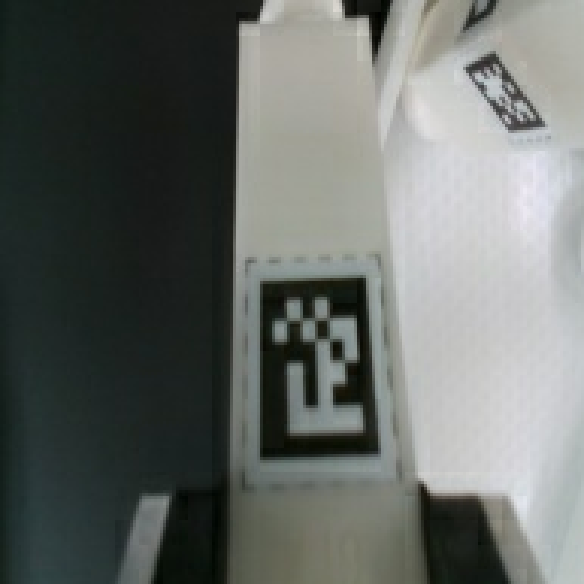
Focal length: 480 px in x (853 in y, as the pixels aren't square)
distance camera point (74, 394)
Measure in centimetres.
About 22.1 cm
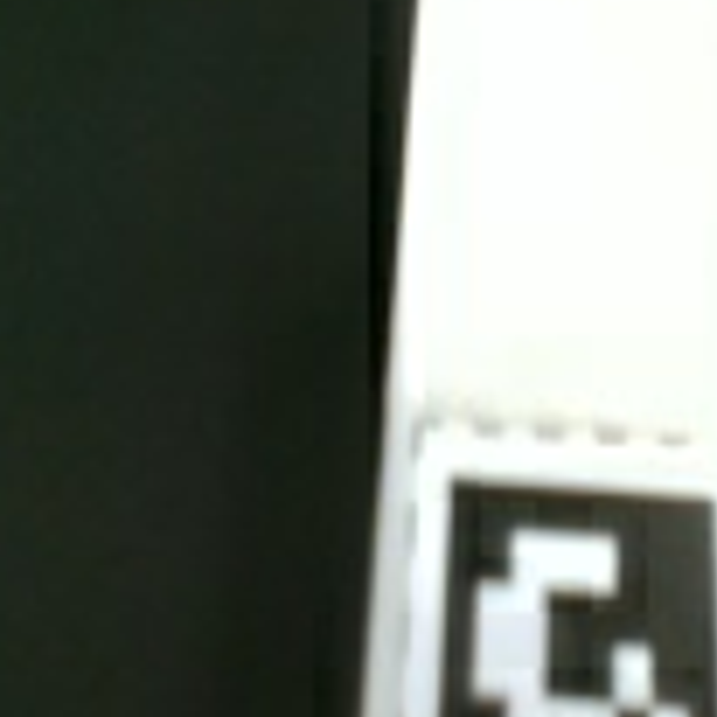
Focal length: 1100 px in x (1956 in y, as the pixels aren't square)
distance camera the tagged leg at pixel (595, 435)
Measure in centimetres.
About 8.1 cm
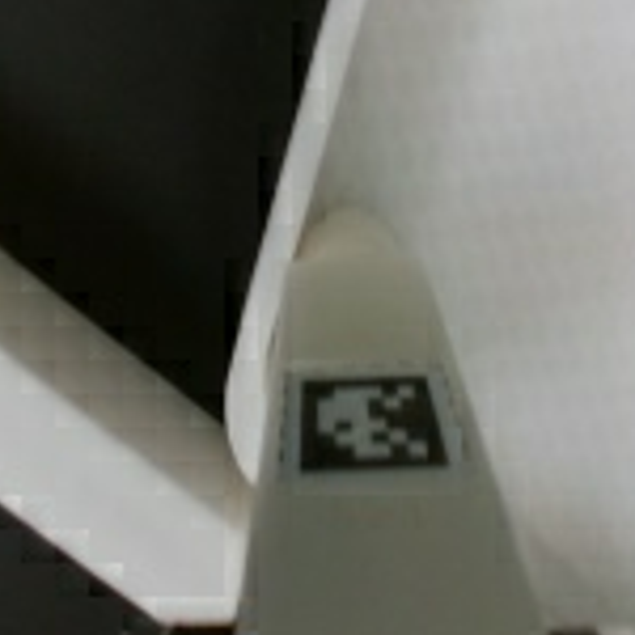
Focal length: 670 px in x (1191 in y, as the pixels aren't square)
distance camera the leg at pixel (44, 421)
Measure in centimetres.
About 14.6 cm
